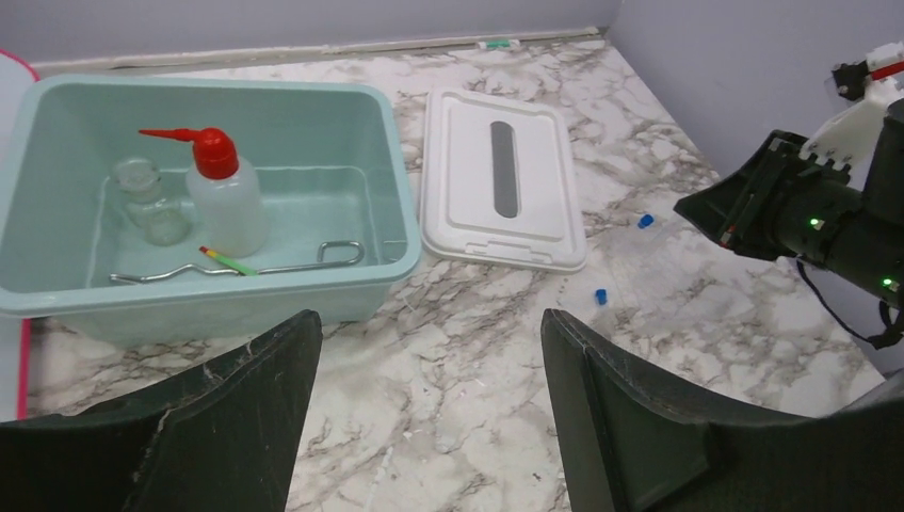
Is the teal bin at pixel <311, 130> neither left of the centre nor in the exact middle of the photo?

no

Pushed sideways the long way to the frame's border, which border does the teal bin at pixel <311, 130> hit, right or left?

right

